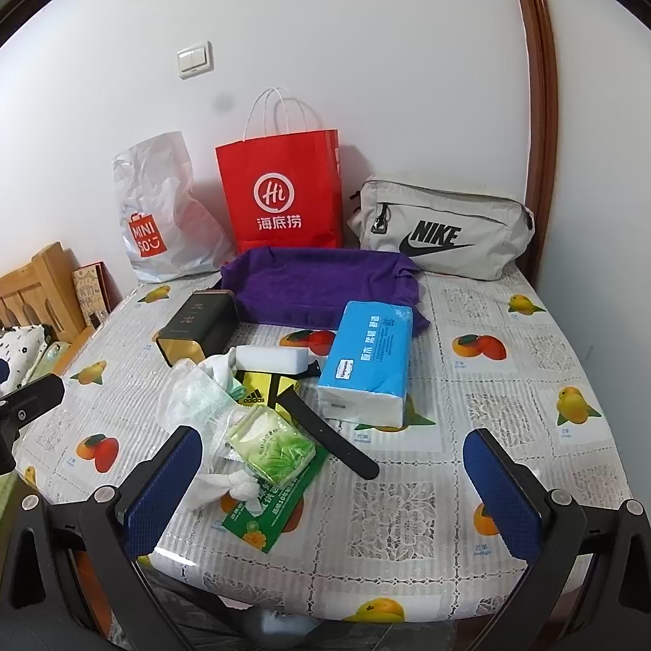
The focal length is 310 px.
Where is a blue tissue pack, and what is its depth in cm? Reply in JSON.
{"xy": [366, 362], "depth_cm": 31.9}
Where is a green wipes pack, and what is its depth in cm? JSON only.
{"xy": [271, 443], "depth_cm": 27.9}
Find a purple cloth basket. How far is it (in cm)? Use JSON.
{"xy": [321, 280], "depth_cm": 57.0}
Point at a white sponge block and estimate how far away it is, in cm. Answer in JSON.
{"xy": [271, 358], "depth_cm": 35.7}
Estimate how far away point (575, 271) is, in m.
0.51
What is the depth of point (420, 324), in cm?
44.8
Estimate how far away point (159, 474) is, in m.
0.07
